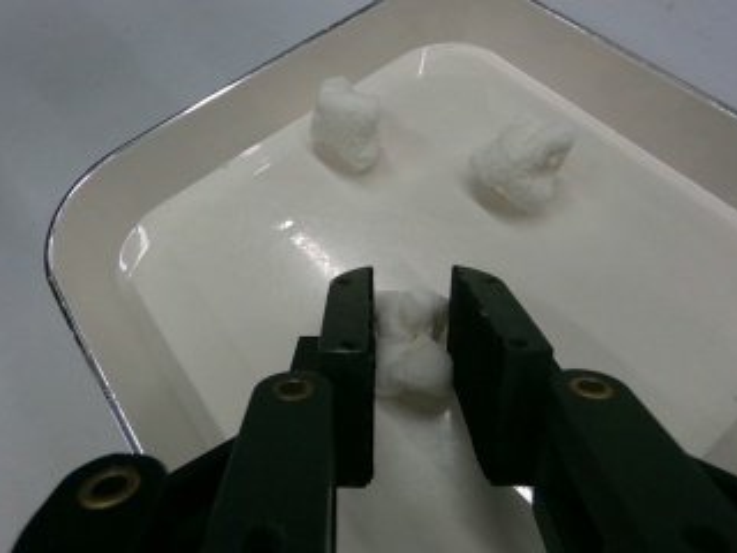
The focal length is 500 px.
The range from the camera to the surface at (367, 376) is 3 in.
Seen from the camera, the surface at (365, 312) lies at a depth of 3 in.
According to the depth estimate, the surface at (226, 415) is 4 in from the camera.
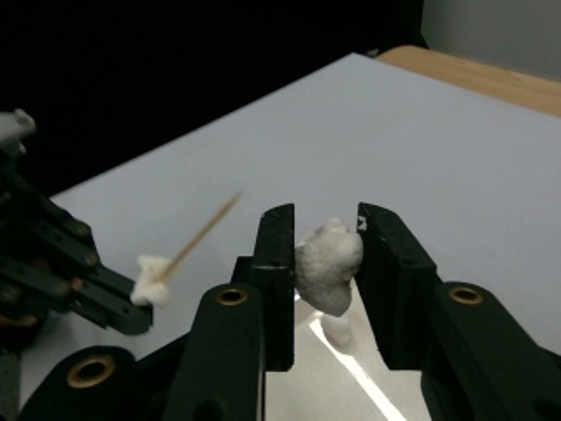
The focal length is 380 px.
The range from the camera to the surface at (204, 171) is 17 in.
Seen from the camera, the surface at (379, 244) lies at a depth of 3 in.
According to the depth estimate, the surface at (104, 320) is 8 in from the camera.
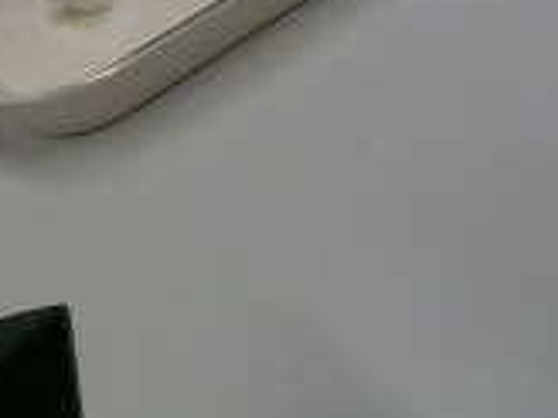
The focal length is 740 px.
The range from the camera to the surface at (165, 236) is 7 in.
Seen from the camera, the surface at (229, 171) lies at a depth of 7 in.
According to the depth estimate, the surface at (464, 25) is 8 in from the camera.
